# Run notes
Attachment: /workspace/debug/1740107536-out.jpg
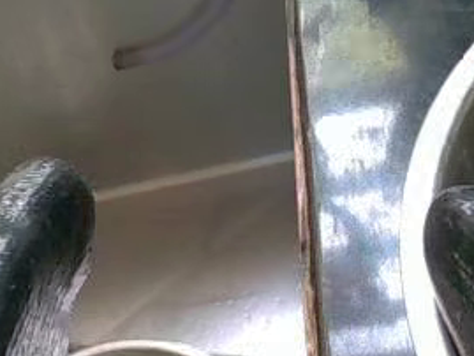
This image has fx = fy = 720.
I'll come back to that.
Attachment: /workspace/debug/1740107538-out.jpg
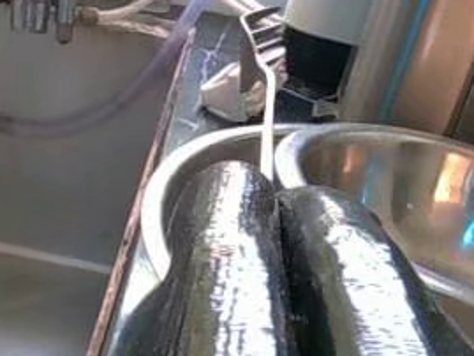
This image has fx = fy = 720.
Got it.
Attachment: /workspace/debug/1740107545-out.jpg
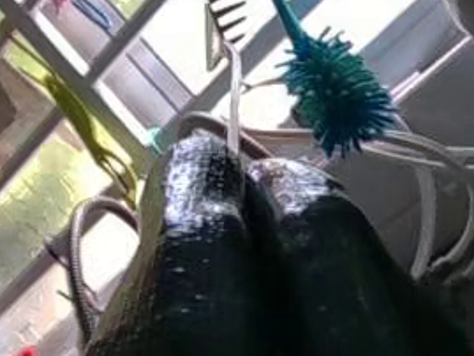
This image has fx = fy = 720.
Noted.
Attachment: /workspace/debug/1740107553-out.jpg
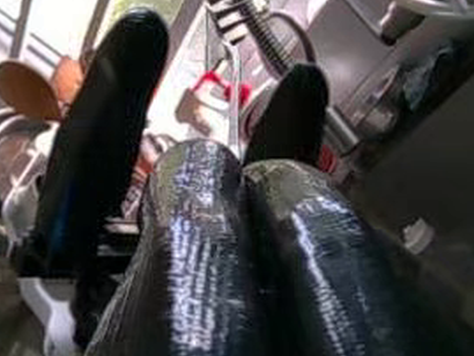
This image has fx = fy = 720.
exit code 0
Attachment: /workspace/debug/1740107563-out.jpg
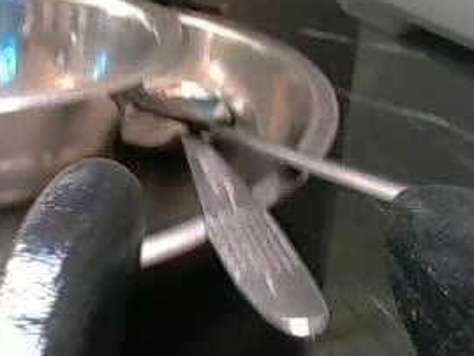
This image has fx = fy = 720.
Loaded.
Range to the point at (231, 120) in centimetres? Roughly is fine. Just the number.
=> 21
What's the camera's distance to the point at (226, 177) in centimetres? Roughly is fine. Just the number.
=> 17
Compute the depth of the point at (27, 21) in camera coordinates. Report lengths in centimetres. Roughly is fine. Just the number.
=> 23
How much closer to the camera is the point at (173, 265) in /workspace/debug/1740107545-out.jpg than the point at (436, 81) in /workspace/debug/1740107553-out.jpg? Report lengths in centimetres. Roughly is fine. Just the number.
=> 55
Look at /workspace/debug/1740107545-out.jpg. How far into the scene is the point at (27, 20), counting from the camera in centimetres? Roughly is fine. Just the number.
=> 77
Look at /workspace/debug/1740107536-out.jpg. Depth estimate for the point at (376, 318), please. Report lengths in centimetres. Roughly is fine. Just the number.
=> 14
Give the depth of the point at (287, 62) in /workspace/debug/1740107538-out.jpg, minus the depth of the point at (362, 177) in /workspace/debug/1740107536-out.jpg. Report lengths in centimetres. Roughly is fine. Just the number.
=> 29
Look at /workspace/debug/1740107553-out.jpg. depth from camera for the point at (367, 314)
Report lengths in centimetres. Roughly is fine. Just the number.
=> 6
